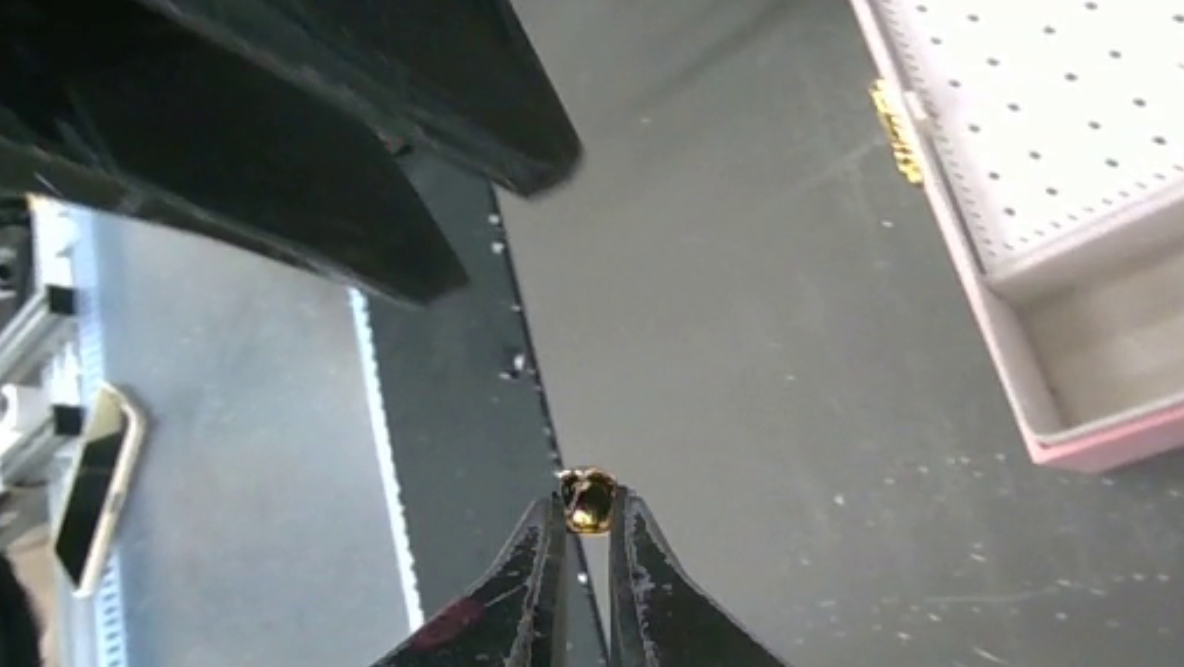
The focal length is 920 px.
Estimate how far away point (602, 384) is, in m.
0.450
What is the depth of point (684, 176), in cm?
43.2
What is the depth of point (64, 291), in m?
0.850
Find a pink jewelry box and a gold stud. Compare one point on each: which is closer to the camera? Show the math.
Pink jewelry box: at (1168, 305), depth ≈ 26.4 cm
Gold stud: at (586, 492), depth ≈ 14.3 cm
Comparison: 14.3 < 26.4
Answer: gold stud
